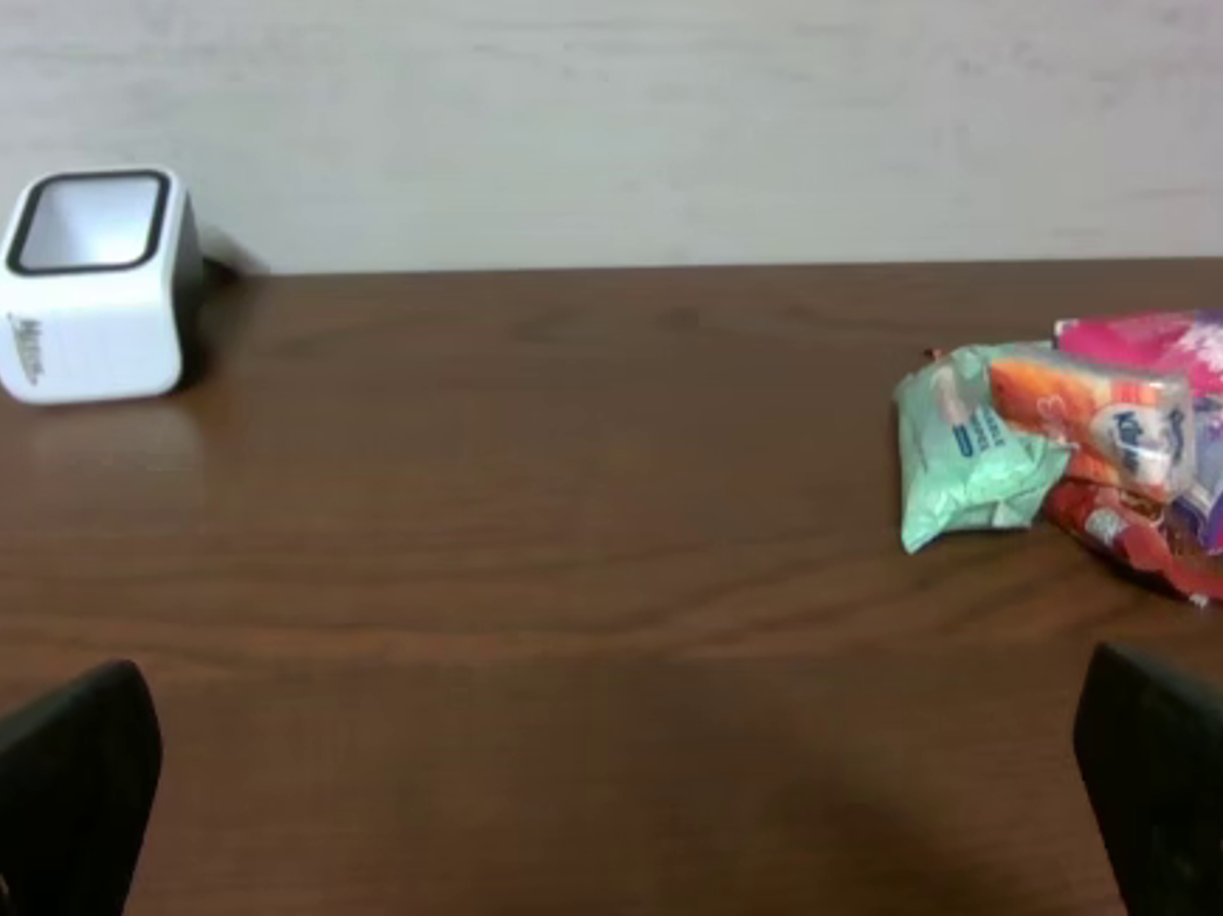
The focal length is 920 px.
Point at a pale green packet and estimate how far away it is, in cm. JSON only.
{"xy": [982, 466], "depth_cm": 37.0}
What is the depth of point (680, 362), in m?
0.510
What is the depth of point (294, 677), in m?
0.314
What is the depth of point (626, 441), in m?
0.442
